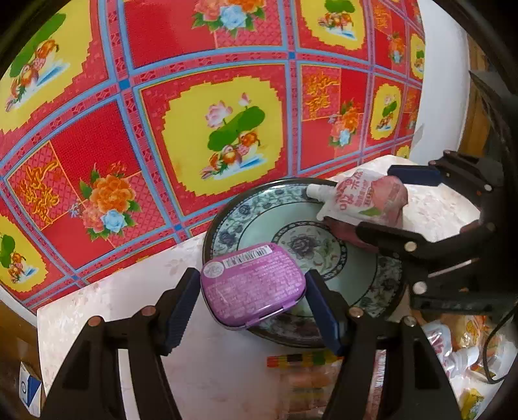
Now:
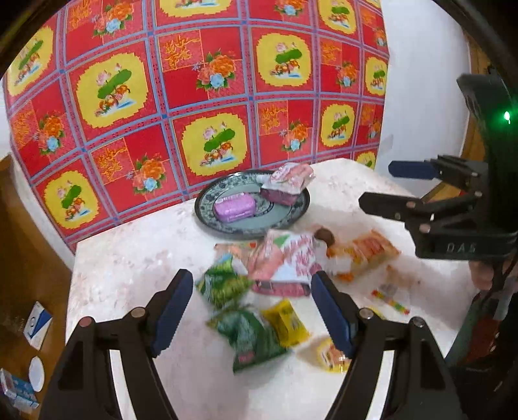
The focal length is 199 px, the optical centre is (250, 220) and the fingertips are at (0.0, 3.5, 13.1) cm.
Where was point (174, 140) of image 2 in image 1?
[147, 133]
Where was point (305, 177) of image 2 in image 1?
[402, 203]
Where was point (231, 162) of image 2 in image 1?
[256, 168]
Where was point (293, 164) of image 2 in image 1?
[372, 173]
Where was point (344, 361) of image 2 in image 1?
out of view
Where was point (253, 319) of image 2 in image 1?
out of view
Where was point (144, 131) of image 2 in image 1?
[85, 122]
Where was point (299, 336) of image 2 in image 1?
out of view
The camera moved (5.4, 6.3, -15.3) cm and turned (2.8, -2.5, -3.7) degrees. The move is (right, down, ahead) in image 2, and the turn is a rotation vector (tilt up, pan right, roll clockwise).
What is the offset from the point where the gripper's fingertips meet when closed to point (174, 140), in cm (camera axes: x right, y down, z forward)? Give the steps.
Match in image 1: (147, 133)
Lens distortion: too large to triangulate
Depth by eye ≈ 28.7 cm
Right of the camera ≈ -12.4 cm
Down from the camera ≈ -12.9 cm
From the fingertips = (right, down, depth) − fingertips = (-12.4, -12.9, 28.7) − (0.0, 3.5, 13.1) = (-12.4, -16.4, 15.6) cm
Is that point where the fingertips would close? no
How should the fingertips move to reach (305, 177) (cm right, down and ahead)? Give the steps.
Match in image 1: (402, 203)
Lens distortion: too large to triangulate
Depth by eye ≈ 28.1 cm
Right of the camera ≈ 8.1 cm
Down from the camera ≈ -6.3 cm
From the fingertips = (right, down, depth) − fingertips = (8.1, -6.3, 28.1) − (0.0, 3.5, 13.1) = (8.1, -9.8, 15.0) cm
Is that point where the fingertips would close? no
